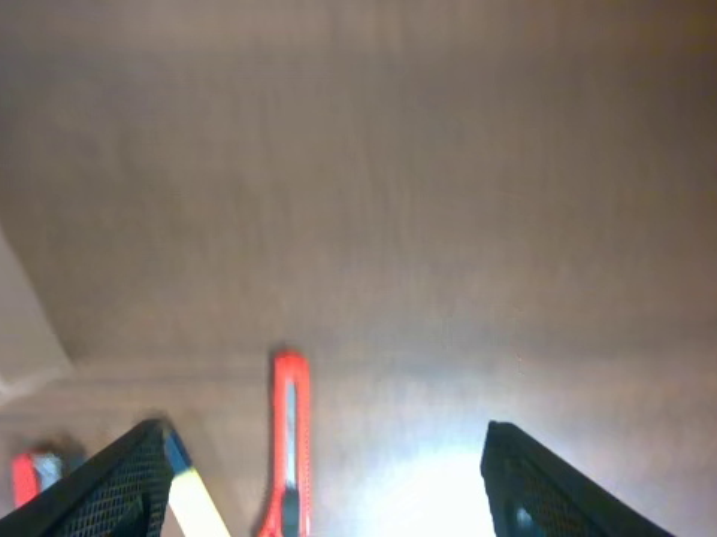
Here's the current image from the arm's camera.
The distance from the camera to the spot at pixel 517,418 comes out to 399 mm.
The estimated distance from the spot at pixel 368,248 to the spot at pixel 450,32 is 203 mm.
Seen from the camera, the spot at pixel 646,504 lies at a depth of 417 mm.
Looking through the camera, the spot at pixel 450,32 is about 418 mm away.
